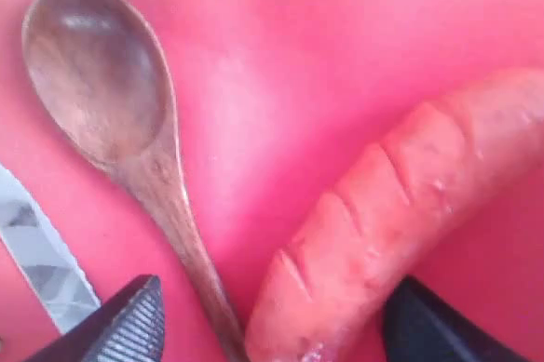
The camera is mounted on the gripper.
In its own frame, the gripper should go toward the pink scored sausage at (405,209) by 29 mm right and 31 mm up.
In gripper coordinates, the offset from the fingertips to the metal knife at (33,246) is 73 mm left, 3 mm up and 26 mm forward.
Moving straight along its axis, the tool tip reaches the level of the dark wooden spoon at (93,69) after 31 mm.
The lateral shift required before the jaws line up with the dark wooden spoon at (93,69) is 49 mm left.
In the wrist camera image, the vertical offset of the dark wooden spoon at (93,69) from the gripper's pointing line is 56 mm up.
